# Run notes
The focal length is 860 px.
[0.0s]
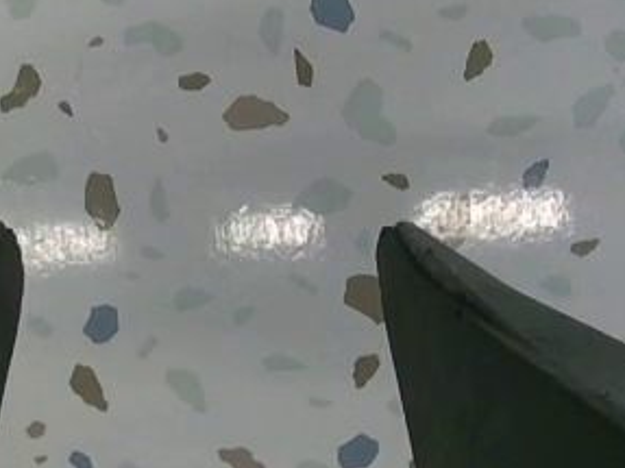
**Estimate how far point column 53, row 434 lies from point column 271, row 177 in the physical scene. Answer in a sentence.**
The estimated distance from point column 53, row 434 to point column 271, row 177 is 13.0 centimeters.

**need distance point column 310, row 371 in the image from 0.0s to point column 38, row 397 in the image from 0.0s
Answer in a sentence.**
The distance separating point column 310, row 371 in the image from 0.0s and point column 38, row 397 in the image from 0.0s is roughly 10.2 centimeters.

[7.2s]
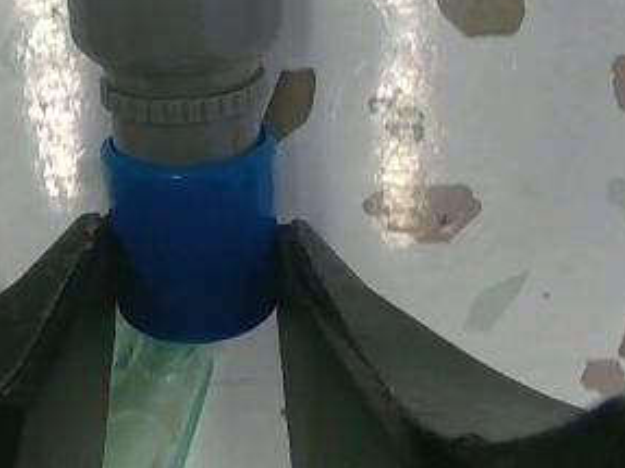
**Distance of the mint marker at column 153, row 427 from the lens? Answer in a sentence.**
The mint marker at column 153, row 427 has a depth from the camera of 16.5 centimeters.

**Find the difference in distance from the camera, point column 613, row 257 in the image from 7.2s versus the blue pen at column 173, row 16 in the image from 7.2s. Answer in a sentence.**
Relative to the blue pen at column 173, row 16 in the image from 7.2s, point column 613, row 257 in the image from 7.2s is further back by 5.6 centimeters.

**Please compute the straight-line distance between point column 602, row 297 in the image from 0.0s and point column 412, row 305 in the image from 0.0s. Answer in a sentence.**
As the crow flies, point column 602, row 297 in the image from 0.0s to point column 412, row 305 in the image from 0.0s is 17.9 centimeters.

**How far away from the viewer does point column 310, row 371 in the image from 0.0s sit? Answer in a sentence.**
The image puts point column 310, row 371 in the image from 0.0s at a depth of 30.6 centimeters.

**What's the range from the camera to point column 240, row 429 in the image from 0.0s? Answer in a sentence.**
The distance from the camera to point column 240, row 429 in the image from 0.0s comes out to 31.5 centimeters.

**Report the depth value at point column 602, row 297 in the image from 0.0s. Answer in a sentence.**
The estimated depth of point column 602, row 297 in the image from 0.0s from the camera is 29.1 centimeters.

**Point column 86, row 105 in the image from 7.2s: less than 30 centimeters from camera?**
Yes.

